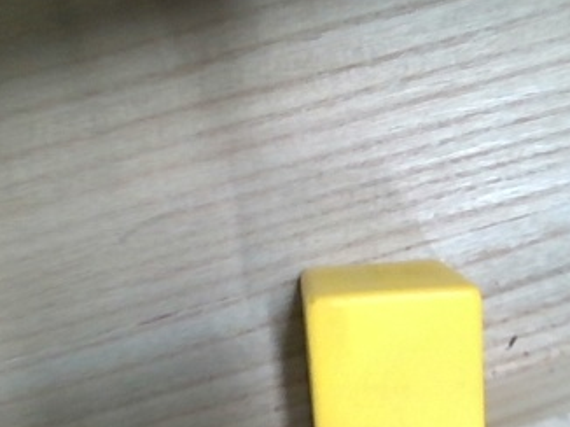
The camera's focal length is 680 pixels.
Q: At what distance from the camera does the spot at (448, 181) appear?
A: 228mm
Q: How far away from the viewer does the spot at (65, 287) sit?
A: 228mm
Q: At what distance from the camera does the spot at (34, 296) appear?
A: 228mm
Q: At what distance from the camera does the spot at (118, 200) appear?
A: 226mm
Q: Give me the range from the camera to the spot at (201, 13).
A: 222mm
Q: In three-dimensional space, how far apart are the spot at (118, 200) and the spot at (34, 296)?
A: 44mm
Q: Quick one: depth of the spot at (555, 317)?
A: 233mm
